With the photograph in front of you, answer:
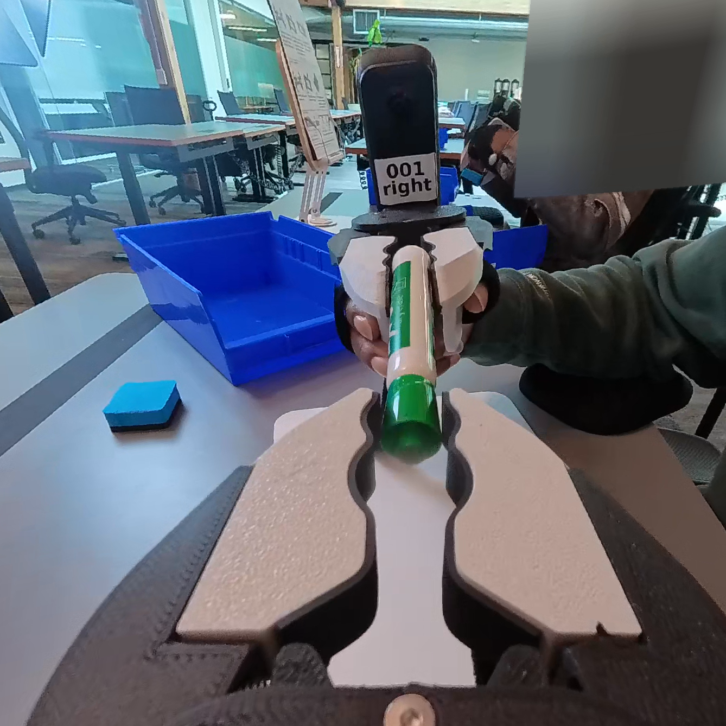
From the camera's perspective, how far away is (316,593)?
0.065 m

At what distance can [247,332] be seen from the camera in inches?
22.89

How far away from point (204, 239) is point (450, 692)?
69.0cm

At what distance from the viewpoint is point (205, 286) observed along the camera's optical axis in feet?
2.248

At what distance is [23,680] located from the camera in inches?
8.71

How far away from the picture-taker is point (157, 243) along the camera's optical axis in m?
0.634

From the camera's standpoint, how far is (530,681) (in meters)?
0.049

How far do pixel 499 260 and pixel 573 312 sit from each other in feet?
1.385

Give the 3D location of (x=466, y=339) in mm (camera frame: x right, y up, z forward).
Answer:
(89, 18, 358)

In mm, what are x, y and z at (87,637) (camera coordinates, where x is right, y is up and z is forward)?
(-38, -39, 62)

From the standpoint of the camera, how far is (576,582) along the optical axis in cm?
6.2

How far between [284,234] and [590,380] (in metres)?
0.474

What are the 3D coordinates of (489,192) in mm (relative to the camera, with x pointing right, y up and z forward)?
(239, 305, 821)

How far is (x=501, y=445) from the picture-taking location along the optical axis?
97 millimetres

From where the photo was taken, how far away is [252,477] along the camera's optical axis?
9.2 centimetres
